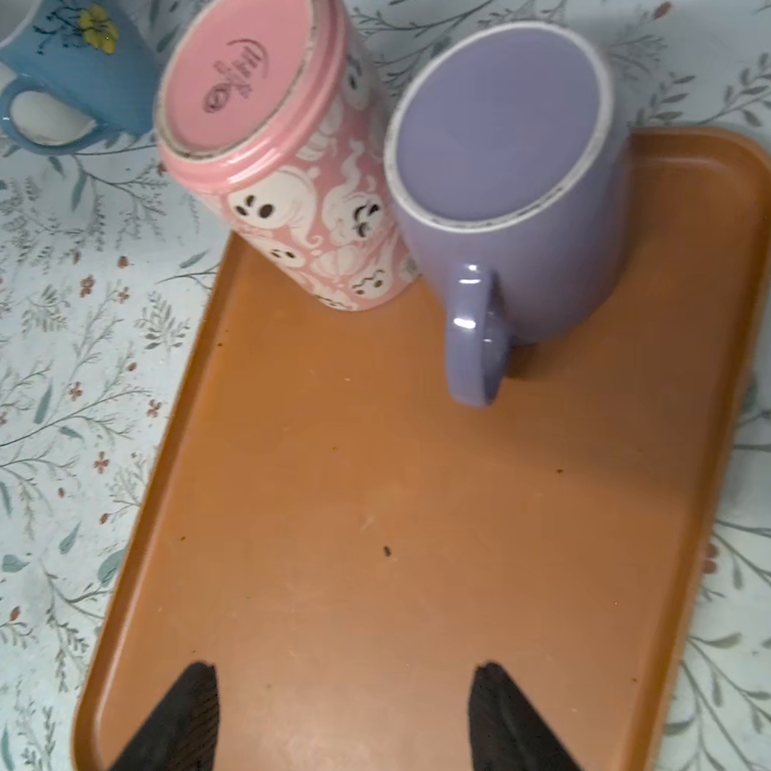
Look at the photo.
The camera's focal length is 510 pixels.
Question: If this photo were printed on thin paper and viewed from the back against a light, which side would the purple mug be on, right or left?
Answer: Left

Question: Turn this photo upside down. Is the gripper then to the right or left of the handle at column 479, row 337?
Answer: Right

Question: Is the gripper's horizontal pixel coordinate smaller or larger than the handle's, when x is measured from the left edge of the camera image?
Answer: Smaller

